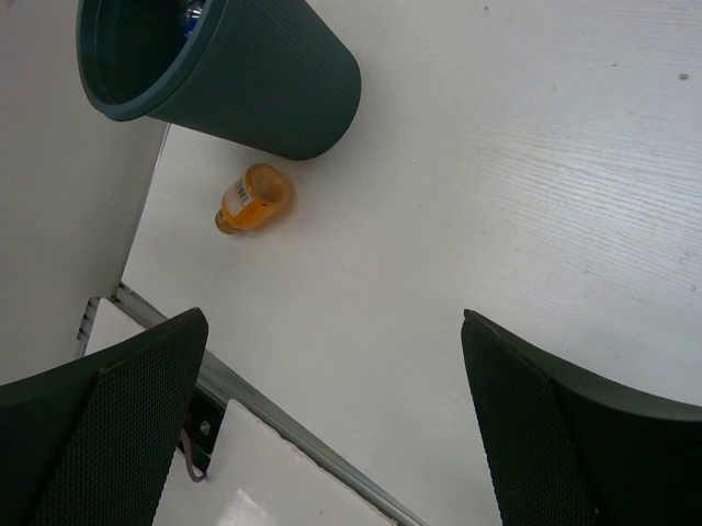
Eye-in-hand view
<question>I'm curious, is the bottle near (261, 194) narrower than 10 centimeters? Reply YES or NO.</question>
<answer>YES</answer>
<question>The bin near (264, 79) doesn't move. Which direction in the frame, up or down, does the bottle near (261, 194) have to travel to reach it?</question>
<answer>up</answer>
